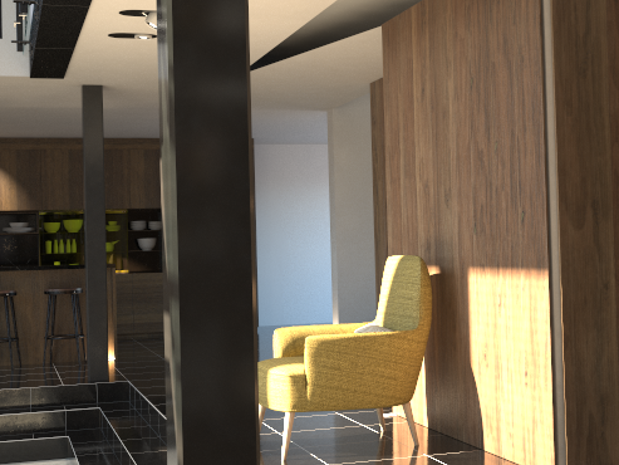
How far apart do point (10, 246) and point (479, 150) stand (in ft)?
35.1

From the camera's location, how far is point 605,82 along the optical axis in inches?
216

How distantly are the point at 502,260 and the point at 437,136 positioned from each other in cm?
116

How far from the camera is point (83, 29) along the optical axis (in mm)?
7714

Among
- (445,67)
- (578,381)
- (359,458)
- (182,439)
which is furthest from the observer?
(445,67)

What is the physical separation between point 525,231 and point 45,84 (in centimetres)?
593

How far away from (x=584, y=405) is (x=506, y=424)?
1.95 feet

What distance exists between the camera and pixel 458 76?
640cm

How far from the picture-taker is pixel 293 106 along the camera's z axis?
12163 mm

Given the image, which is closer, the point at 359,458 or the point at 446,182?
the point at 359,458

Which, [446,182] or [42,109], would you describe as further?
[42,109]

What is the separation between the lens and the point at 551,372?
5.39 meters

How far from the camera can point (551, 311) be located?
5431 mm

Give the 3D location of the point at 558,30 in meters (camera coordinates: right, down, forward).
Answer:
(1.23, -1.00, 5.42)

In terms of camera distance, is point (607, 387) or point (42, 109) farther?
point (42, 109)

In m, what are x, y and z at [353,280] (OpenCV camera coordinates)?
(0.50, 0.54, 12.48)

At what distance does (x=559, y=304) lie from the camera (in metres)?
5.42

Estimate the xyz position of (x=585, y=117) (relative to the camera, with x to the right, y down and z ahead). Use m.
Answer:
(1.37, -0.57, 5.45)

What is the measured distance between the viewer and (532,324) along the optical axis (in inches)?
219

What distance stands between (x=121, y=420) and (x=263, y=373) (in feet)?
9.91

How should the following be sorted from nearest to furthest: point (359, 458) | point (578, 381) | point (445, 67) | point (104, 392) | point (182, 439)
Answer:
point (182, 439)
point (578, 381)
point (359, 458)
point (445, 67)
point (104, 392)

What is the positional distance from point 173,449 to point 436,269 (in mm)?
4501

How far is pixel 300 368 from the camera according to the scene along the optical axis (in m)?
6.23
